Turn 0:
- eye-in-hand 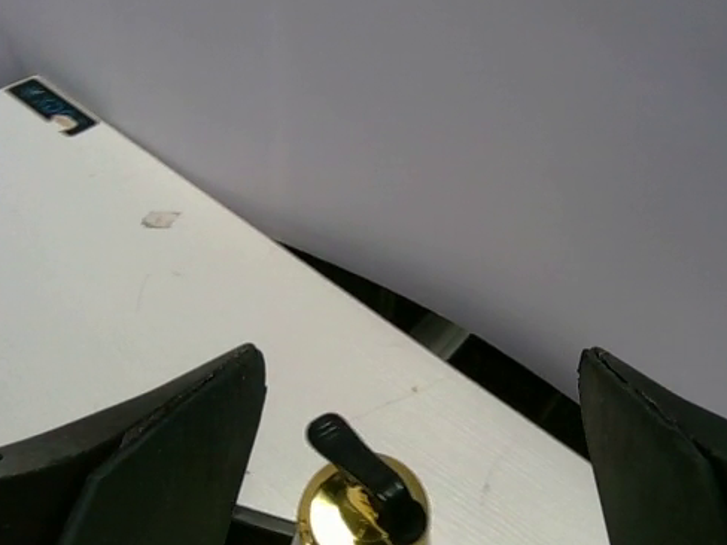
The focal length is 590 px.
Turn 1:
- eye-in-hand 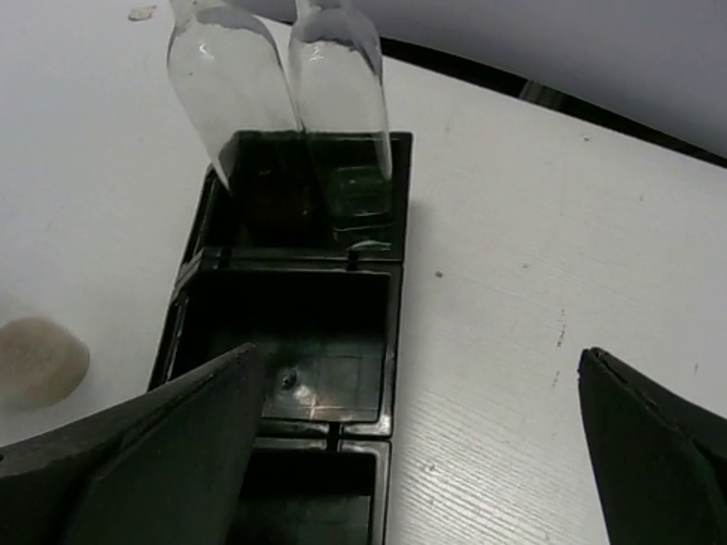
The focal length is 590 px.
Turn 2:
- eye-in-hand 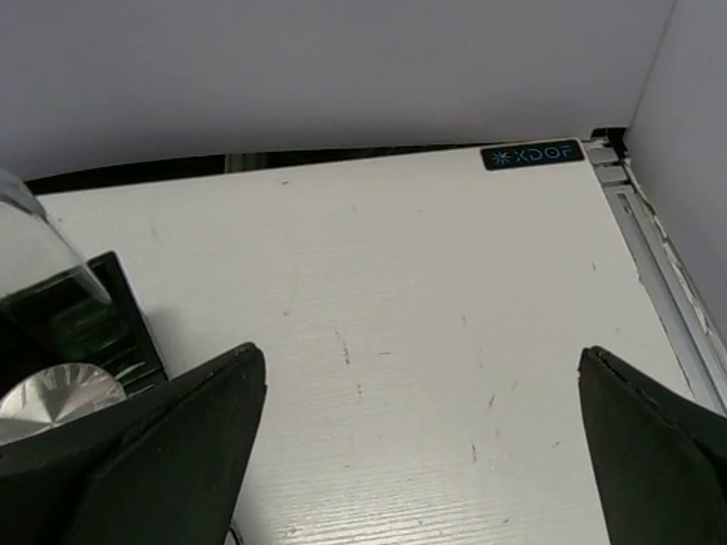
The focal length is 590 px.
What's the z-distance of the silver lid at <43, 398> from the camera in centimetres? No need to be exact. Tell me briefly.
30 cm.
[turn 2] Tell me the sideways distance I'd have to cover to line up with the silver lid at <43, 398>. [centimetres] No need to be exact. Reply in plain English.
20 cm left to line up with the silver lid at <43, 398>.
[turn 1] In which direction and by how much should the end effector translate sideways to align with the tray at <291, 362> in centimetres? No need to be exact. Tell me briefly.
11 cm left or so.
